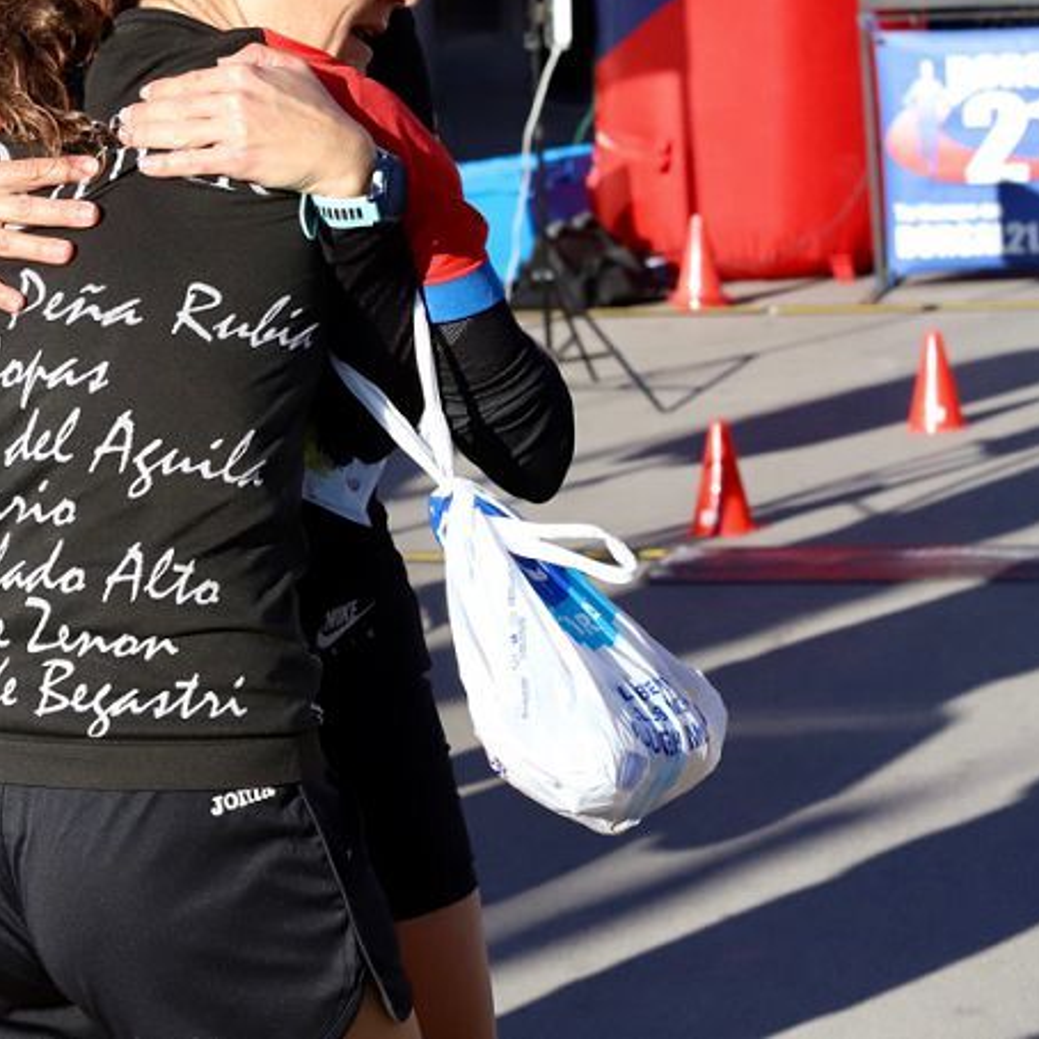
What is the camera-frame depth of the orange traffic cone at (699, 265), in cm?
1166.4
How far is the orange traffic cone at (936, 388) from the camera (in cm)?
932.8
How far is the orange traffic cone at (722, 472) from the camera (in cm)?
813.3
